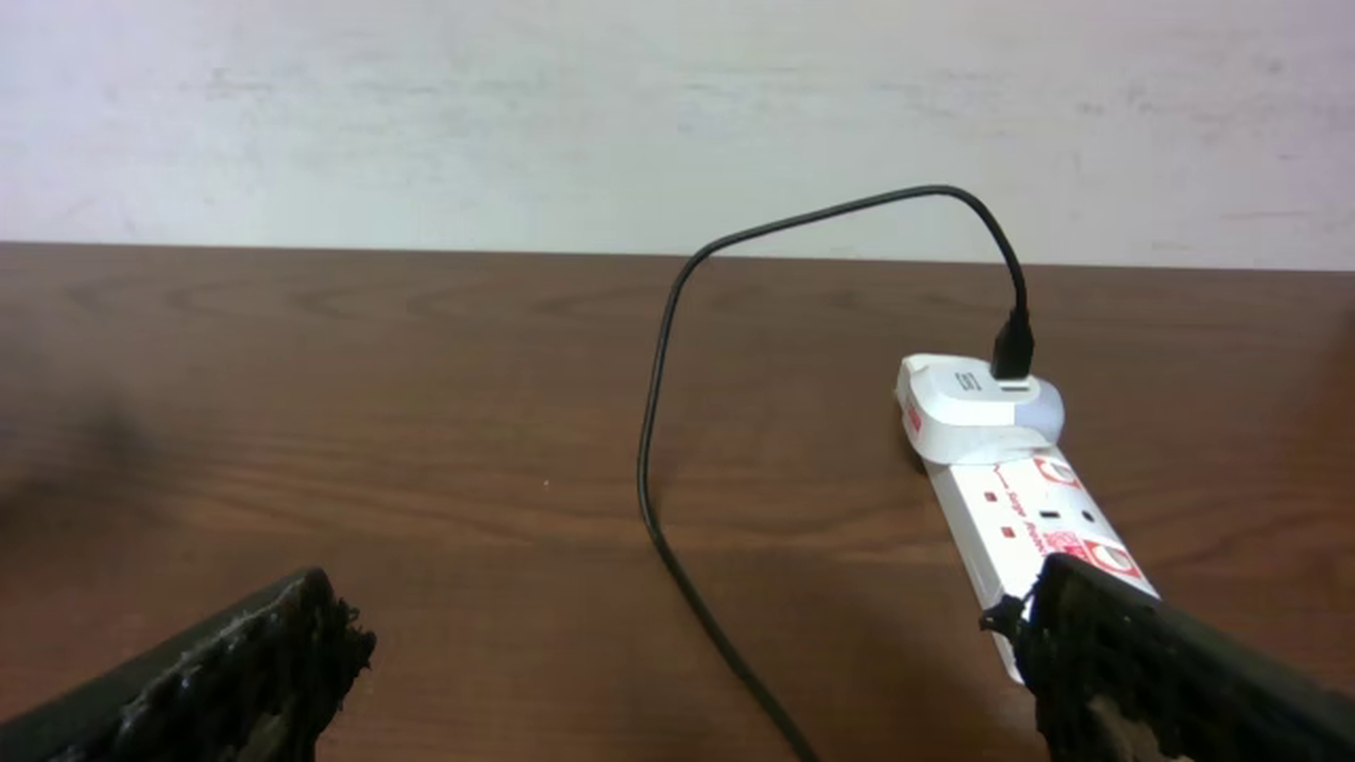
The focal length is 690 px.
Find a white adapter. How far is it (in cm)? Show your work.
Location: (981, 424)
Edge pixels: (947, 518), (1065, 460)
Size in the image = √((1065 − 947)² + (518 − 460)²) = 131 px
Real size ≈ 6.4 cm
Distance from the camera = focal length × real size ÷ size in the image = 690 × 6.4 ÷ 131 = 33.7 cm
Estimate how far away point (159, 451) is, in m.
0.385
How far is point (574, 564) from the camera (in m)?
0.311
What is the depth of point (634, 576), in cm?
30.5
